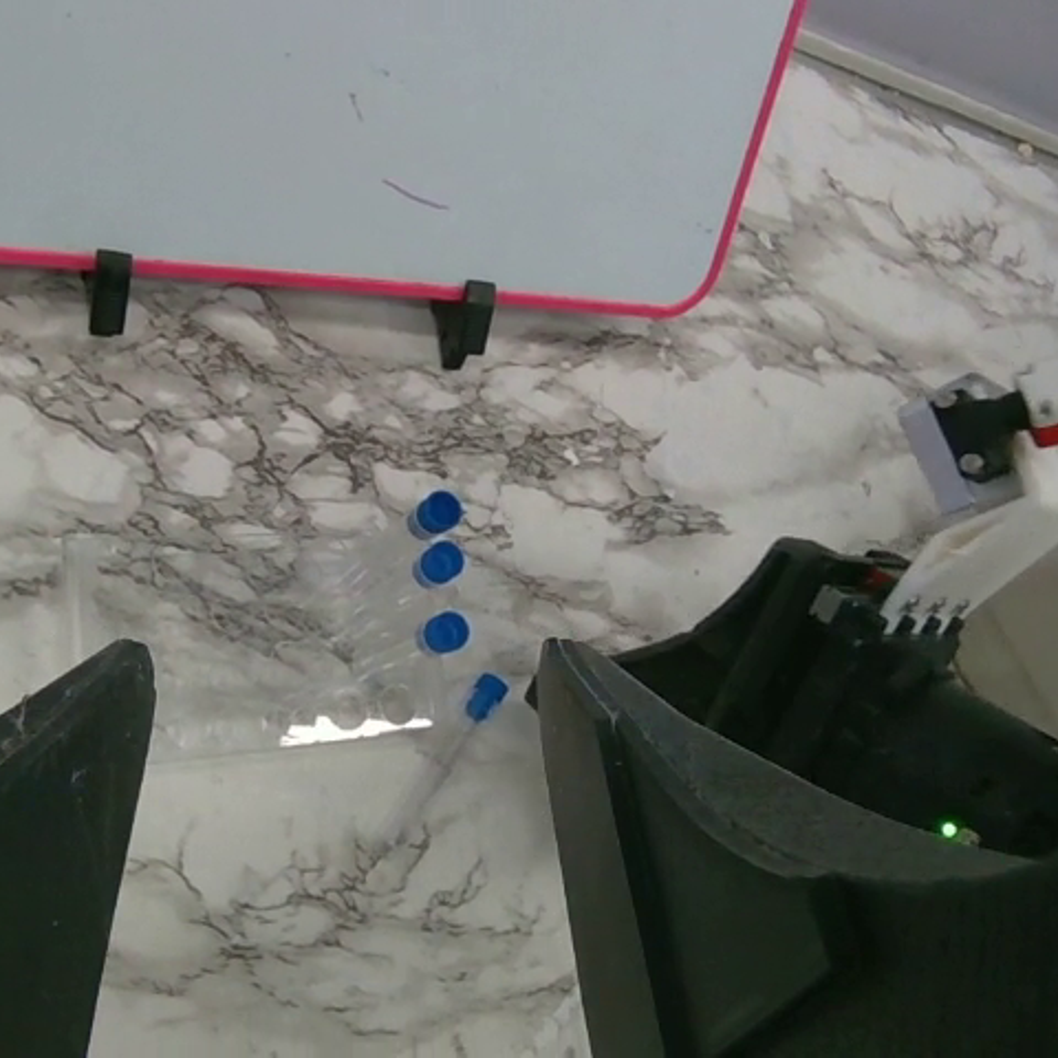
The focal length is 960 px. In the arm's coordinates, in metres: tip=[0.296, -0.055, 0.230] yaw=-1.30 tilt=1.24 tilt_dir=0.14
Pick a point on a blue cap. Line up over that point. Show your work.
Blue cap: pixel (444, 560)
Where the gripper would land: (149, 783)
Gap right in the picture ~ 0.076 m
Gap up in the picture ~ 0.065 m
Picture right, in the arm's axes = (cos(yaw), sin(yaw)) = (cos(-1.30), sin(-1.30)) = (0.267, -0.964)
Picture up, in the arm's axes = (-sin(yaw), cos(yaw)) = (0.964, 0.267)
Move = gap right * picture right + gap up * picture up = 0.076 * (0.267, -0.964) + 0.065 * (0.964, 0.267) = (0.083, -0.056) m
Target = tip + move = (0.296, -0.055) + (0.083, -0.056) = (0.379, -0.111) m
Length of the move = sqrt(0.083**2 + (-0.056)**2) = 0.100 m
Lined up before moving (within 0.02 m)? 0.100 >= 0.02, so no
